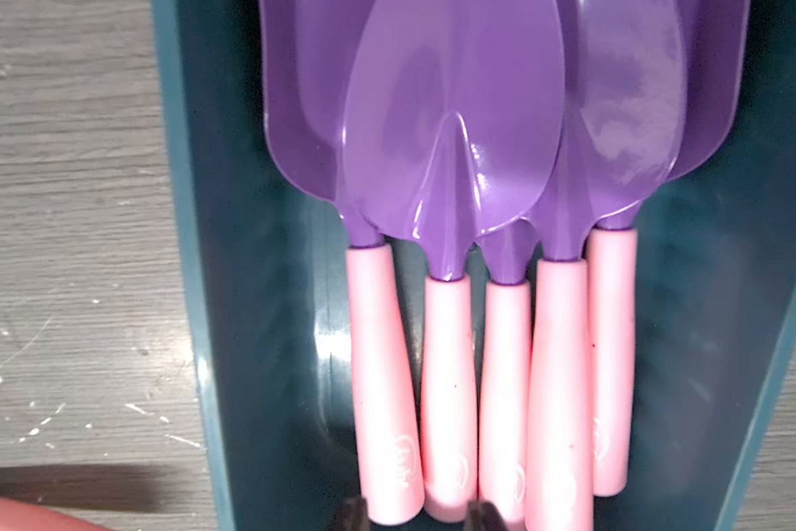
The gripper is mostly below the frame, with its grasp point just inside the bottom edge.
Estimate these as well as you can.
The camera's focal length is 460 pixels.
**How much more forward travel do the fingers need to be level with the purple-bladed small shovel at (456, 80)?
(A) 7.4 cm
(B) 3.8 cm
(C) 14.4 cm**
A

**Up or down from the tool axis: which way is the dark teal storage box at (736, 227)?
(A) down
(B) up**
B

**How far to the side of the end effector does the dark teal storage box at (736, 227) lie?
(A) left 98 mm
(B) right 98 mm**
B

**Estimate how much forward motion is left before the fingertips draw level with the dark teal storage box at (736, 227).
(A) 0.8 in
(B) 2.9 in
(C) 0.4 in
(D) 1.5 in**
B

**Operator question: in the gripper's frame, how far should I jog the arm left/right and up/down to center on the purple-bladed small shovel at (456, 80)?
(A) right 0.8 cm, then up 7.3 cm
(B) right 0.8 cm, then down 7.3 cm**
A

